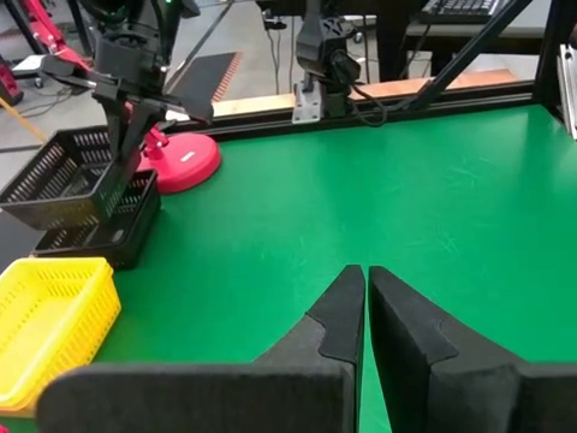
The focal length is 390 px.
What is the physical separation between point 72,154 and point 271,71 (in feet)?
9.756

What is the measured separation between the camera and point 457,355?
5.7 cm

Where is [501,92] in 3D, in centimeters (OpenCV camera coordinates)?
(39.3, -23.0, 68.0)

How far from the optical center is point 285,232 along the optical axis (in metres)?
0.514

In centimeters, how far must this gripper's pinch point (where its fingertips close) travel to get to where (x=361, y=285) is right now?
1.8

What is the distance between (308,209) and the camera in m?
0.540

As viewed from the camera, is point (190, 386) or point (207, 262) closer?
point (190, 386)

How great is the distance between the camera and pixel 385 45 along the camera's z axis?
889 millimetres

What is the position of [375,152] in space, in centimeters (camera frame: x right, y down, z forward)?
(14.1, -10.4, 61.8)

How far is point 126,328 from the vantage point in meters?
0.442

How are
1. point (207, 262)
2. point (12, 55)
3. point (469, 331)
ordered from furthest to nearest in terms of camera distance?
1. point (12, 55)
2. point (207, 262)
3. point (469, 331)

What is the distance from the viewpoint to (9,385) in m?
0.406

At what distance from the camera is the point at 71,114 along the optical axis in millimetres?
3274

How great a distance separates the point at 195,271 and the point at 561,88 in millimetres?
624

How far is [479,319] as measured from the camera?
14.26 inches

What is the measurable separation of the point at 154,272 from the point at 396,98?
0.514 m

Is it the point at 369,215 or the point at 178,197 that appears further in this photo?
the point at 178,197

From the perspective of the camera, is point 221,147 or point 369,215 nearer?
point 369,215

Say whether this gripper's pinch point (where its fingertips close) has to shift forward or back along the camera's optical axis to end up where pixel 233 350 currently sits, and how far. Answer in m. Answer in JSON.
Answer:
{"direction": "forward", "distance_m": 0.285}

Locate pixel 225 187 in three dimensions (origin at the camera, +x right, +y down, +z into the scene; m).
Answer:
(-0.096, -0.046, 0.619)

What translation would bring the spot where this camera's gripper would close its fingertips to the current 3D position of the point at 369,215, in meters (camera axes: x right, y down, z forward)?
(0.086, -0.021, 0.400)

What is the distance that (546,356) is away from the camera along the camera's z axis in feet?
1.049

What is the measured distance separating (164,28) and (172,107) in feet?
0.295

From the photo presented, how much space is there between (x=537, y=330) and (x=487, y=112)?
0.440 metres

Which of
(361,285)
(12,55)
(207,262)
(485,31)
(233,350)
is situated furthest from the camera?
(12,55)

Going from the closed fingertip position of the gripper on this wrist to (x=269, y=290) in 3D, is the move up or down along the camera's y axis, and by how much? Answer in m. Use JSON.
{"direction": "down", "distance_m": 0.063}

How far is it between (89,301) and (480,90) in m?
0.700
